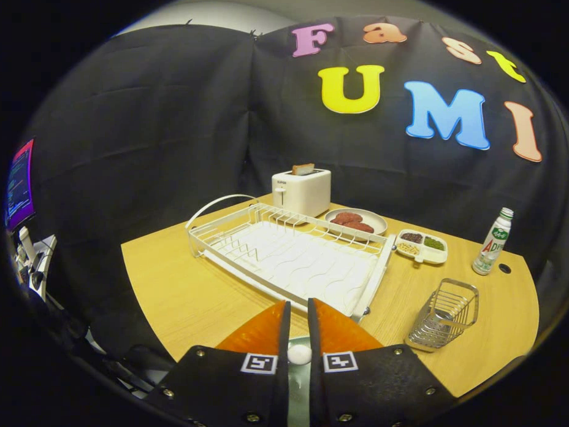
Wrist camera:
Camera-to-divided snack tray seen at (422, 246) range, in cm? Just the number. 45.8
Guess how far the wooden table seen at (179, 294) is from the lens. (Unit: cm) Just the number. 31.4
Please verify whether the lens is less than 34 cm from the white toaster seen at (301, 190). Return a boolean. false
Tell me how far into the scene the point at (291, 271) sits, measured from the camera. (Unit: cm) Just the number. 38.9
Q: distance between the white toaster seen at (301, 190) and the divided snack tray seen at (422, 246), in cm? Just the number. 39.5
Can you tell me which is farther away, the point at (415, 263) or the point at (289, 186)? point at (289, 186)
